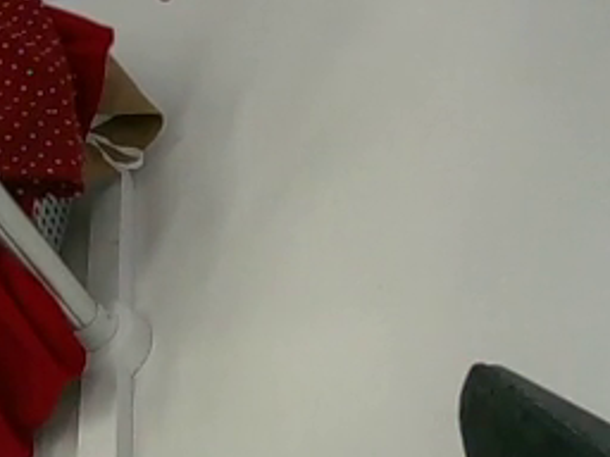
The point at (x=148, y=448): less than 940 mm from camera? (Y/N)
Y.
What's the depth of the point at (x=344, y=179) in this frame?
666 mm.
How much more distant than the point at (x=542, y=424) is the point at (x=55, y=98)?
503 mm.
